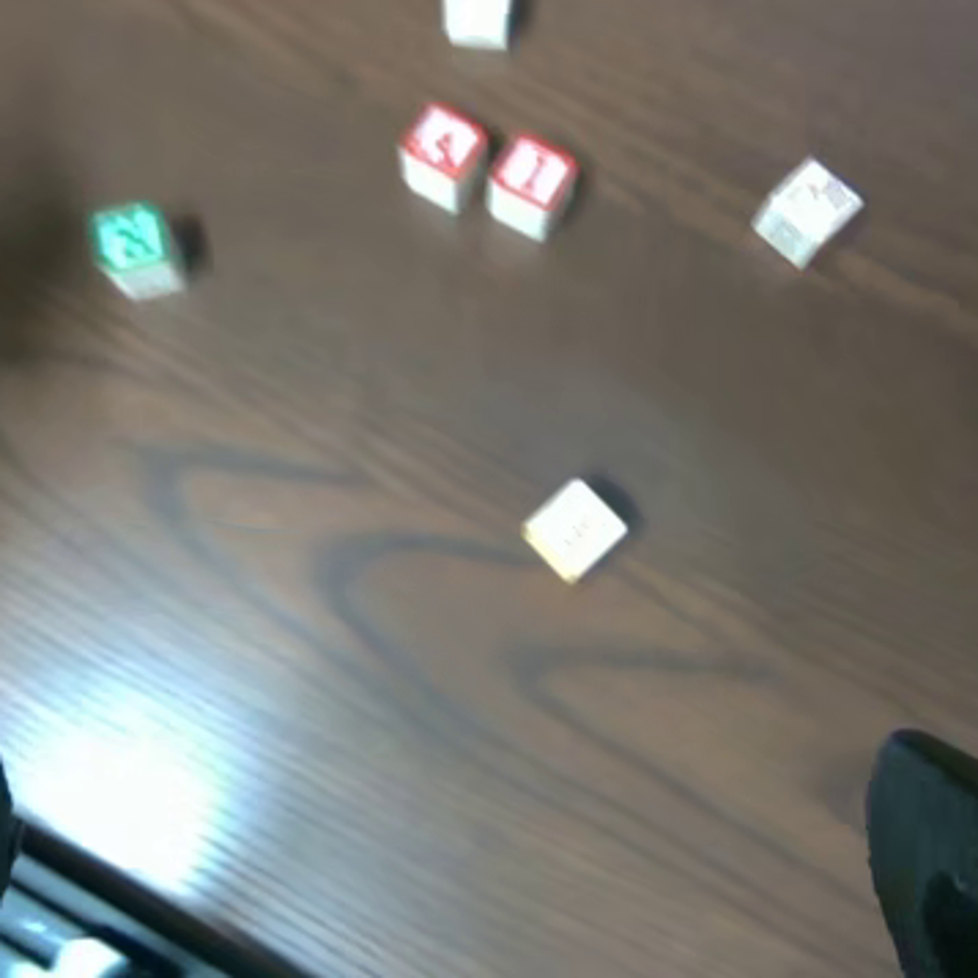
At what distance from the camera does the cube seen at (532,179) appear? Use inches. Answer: 16.1 inches
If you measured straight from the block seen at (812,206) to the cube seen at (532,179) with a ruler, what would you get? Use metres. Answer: 0.126 metres
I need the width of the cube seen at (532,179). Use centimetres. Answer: 3.6 centimetres
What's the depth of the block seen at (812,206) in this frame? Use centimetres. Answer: 39.9 centimetres
